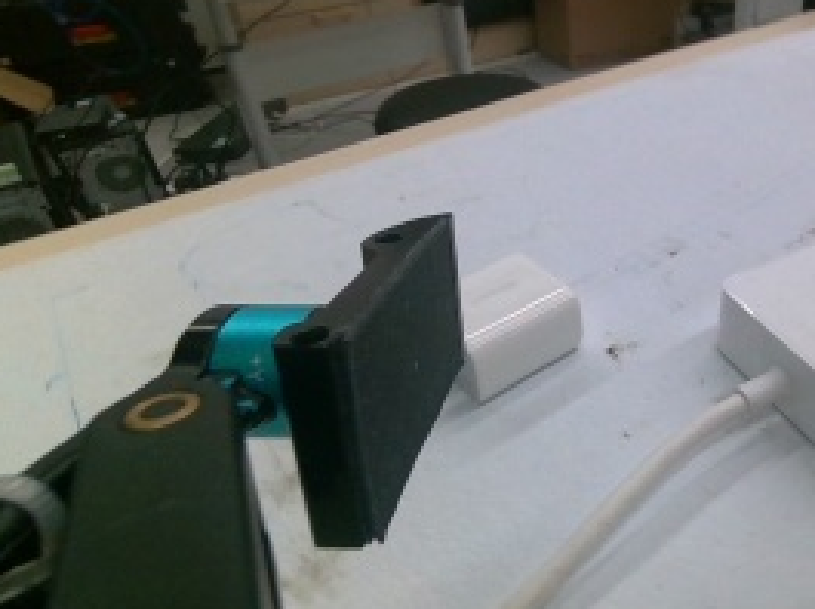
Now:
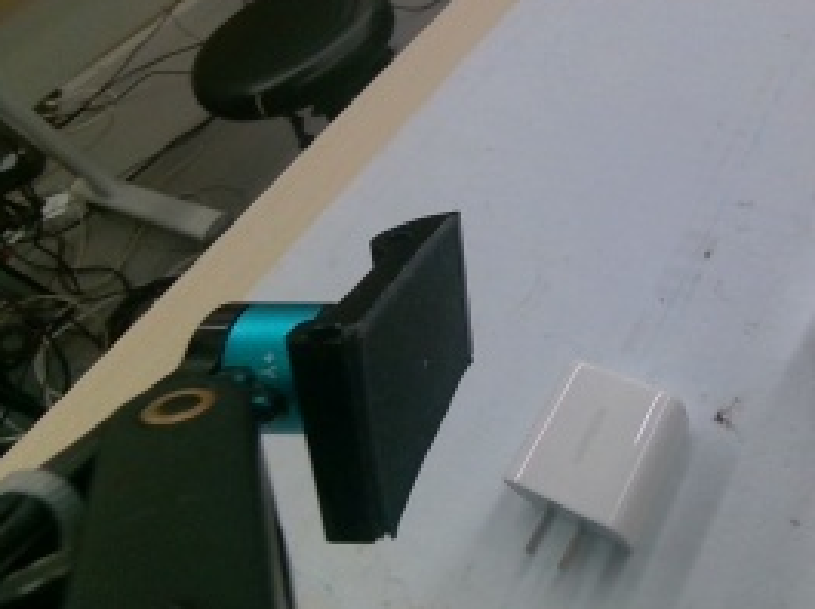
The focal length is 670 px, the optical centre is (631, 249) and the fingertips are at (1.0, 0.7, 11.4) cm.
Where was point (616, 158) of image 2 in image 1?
[640, 180]
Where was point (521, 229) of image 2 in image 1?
[538, 197]
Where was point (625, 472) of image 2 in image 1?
[503, 322]
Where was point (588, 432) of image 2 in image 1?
[493, 292]
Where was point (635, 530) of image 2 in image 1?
[490, 382]
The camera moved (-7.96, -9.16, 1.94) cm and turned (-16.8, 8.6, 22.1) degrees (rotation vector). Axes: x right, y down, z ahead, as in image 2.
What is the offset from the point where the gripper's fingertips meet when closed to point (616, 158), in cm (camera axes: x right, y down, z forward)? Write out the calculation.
In image 1: (640, 180)
Lens distortion: small
With the camera's turn undone = (640, 180) rotated by (16.8, -8.6, -22.1) degrees = (468, -6)
Shift in y = -6 - 158 = -164 px
Pixels from centre = -6 - 249 = -255 px
Depth = (focal length * move down - pixels from centre * move ahead) / shift = (670 * (-9.16) - (-255) * 1.94) / (-164) = (-6137.2 - (-494.7)) / (-164) = -5642.5 / (-164) = 34.4 cm
Right of the camera = (x - centre x) * depth / focal length = (616 - 631) * 34.4 / 670 = -0.8 cm
Down from the camera = (y - centre y) * depth / focal length = (158 - 249) * 34.4 / 670 = -4.7 cm
From the fingertips = (right, down, depth) - fingertips = (-0.8, -4.7, 34.4) - (1.0, 0.7, 11.4) = (-1.8, -5.4, 23.0) cm
Would closing now pinch that exact spot? no
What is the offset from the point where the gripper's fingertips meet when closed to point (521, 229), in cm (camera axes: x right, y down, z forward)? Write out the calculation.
In image 1: (538, 197)
Lens distortion: small
With the camera's turn undone = (538, 197) rotated by (16.8, -8.6, -22.1) degrees = (371, 53)
Shift in y = 53 - 229 = -176 px
Pixels from centre = 53 - 249 = -196 px
Depth = (focal length * move down - pixels from centre * move ahead) / shift = (670 * (-9.16) - (-196) * 1.94) / (-176) = (-6137.2 - (-380.24)) / (-176) = -5756.96 / (-176) = 32.7 cm
Right of the camera = (x - centre x) * depth / focal length = (521 - 631) * 32.7 / 670 = -5.4 cm
Down from the camera = (y - centre y) * depth / focal length = (229 - 249) * 32.7 / 670 = -1.0 cm
From the fingertips = (right, down, depth) - fingertips = (-5.4, -1.0, 32.7) - (1.0, 0.7, 11.4) = (-6.4, -1.7, 21.3) cm
Would closing now pinch that exact spot? no
